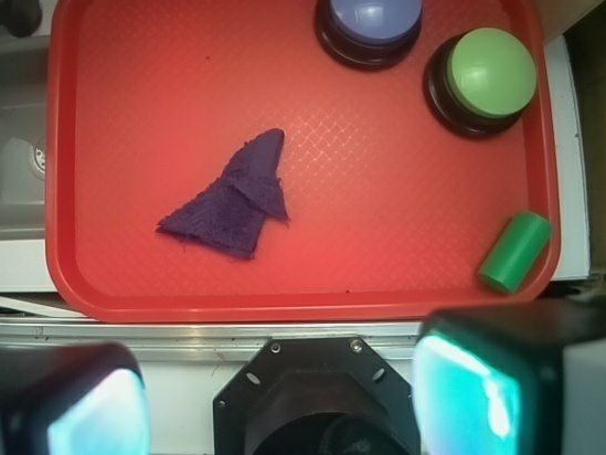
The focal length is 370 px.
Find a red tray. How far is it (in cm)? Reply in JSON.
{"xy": [115, 298], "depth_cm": 28.1}
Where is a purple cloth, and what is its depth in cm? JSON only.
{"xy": [232, 202], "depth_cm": 27.2}
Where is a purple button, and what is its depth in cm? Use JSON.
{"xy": [370, 10], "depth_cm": 27.3}
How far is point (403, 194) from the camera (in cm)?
29.5
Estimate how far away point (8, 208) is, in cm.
28.9
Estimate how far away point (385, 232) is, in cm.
29.3
